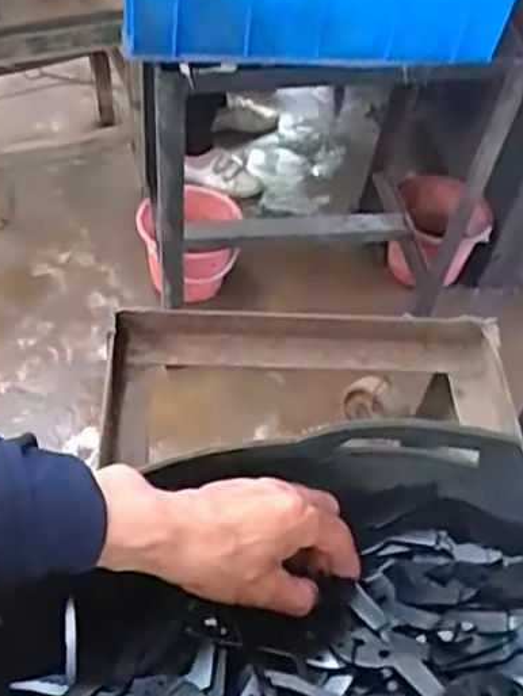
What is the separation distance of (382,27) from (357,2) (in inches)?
2.21

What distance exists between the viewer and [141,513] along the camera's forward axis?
0.398 m

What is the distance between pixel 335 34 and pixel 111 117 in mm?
1160

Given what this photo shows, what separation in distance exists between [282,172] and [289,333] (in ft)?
4.607

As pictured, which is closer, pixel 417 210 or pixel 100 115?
pixel 417 210

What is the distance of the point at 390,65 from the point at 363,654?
87.0 cm

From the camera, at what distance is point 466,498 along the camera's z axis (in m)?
0.549

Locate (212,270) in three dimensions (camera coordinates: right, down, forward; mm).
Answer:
(-104, -158, 1639)

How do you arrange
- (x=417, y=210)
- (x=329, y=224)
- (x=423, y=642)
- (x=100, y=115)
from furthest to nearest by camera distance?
(x=100, y=115) → (x=417, y=210) → (x=329, y=224) → (x=423, y=642)

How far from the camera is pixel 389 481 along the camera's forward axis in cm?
55.8

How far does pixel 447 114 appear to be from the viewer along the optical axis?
1675mm

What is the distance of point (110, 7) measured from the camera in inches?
60.92

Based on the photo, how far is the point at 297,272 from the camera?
1.915 meters

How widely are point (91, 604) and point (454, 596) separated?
23.1 centimetres

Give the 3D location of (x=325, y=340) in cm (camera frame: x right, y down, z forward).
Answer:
(6.3, -0.6, 79.1)

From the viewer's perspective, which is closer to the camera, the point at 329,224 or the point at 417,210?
the point at 329,224

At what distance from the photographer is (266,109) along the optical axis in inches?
87.22

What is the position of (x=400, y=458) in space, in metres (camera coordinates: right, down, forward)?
(0.092, 0.074, 0.524)

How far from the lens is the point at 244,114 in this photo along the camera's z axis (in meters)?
2.198

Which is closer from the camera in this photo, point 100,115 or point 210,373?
point 210,373

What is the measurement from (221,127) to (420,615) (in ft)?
6.301

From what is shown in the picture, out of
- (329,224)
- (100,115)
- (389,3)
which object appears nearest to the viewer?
(389,3)

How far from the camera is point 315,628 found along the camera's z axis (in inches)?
18.54
